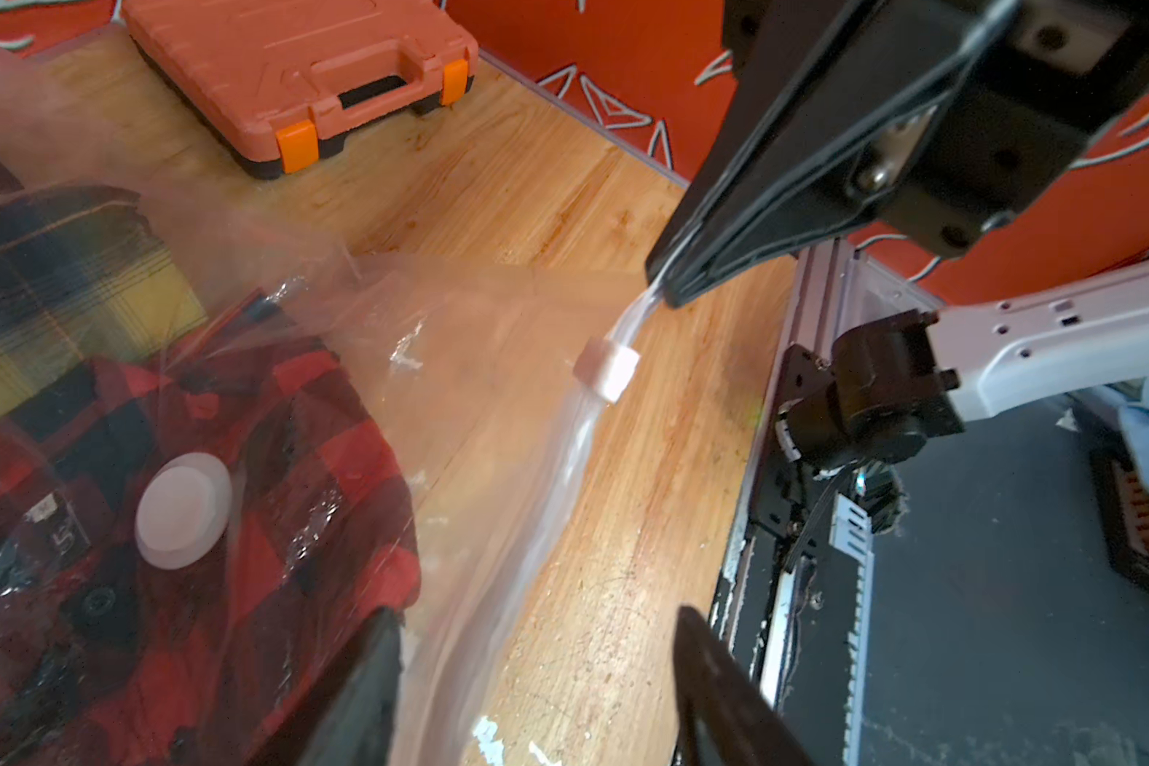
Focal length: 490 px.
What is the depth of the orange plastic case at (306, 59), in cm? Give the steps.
Physical size: about 26.7 cm
Endpoints: (177, 90), (456, 24)
Size in pixels = sqrt((456 - 177)^2 + (90 - 24)^2) = 287 px
Distance from the camera = focal length * physical size / size in pixels = 490 * 26.7 / 287 = 45.6 cm
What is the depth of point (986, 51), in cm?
11.6
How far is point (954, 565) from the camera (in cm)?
44.9
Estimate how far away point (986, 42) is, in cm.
11.1
